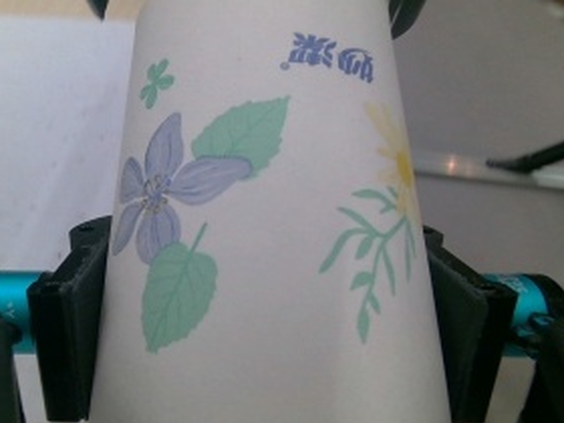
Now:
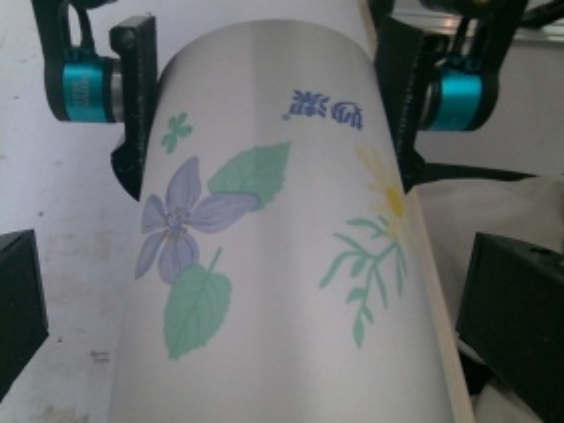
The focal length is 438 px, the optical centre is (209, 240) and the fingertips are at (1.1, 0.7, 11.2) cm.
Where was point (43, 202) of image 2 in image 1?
[62, 246]
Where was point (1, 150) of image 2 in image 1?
[34, 202]
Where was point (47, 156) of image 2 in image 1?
[73, 211]
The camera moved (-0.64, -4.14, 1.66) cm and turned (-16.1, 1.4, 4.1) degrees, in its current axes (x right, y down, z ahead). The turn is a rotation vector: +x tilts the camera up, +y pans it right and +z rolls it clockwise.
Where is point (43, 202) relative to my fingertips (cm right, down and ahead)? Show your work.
Match in image 1: (62, 246)
Lens distortion: small
Without the rotation = (62, 246) rotated by (16.1, -1.4, -4.1) degrees = (41, 131)
Shift in y = 131 - 202 = -71 px
Pixels from centre = 131 - 240 = -109 px
Depth = (focal length * move down - pixels from centre * move ahead) / shift = (438 * (-4.14) - (-109) * 1.66) / (-71) = (-1813.32 - (-180.94)) / (-71) = -1632.38 / (-71) = 23.0 cm
Right of the camera = (x - centre x) * depth / focal length = (43 - 209) * 23.0 / 438 = -8.7 cm
Down from the camera = (y - centre y) * depth / focal length = (202 - 240) * 23.0 / 438 = -2.0 cm
From the fingertips = (right, down, depth) - fingertips = (-8.7, -2.0, 23.0) - (1.1, 0.7, 11.2) = (-9.8, -2.7, 11.8) cm
Would closing now pinch that exact spot? no
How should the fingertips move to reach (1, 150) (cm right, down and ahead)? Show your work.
Match in image 1: (34, 202)
Lens distortion: small
Without the rotation = (34, 202) rotated by (16.1, -1.4, -4.1) degrees = (3, 85)
Shift in y = 85 - 150 = -65 px
Pixels from centre = 85 - 240 = -155 px
Depth = (focal length * move down - pixels from centre * move ahead) / shift = (438 * (-4.14) - (-155) * 1.66) / (-65) = (-1813.32 - (-257.3)) / (-65) = -1556.02 / (-65) = 23.9 cm
Right of the camera = (x - centre x) * depth / focal length = (1 - 209) * 23.9 / 438 = -11.3 cm
Down from the camera = (y - centre y) * depth / focal length = (150 - 240) * 23.9 / 438 = -4.9 cm
From the fingertips = (right, down, depth) - fingertips = (-11.3, -4.9, 23.9) - (1.1, 0.7, 11.2) = (-12.4, -5.6, 12.7) cm
Would closing now pinch that exact spot? no
